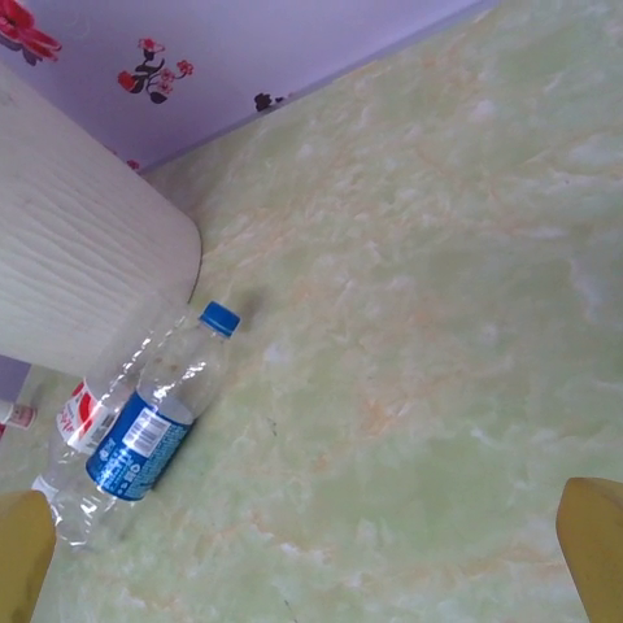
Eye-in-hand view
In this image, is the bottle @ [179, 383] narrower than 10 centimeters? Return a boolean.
true
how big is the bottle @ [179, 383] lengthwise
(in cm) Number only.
23.4
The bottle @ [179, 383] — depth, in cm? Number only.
41.1
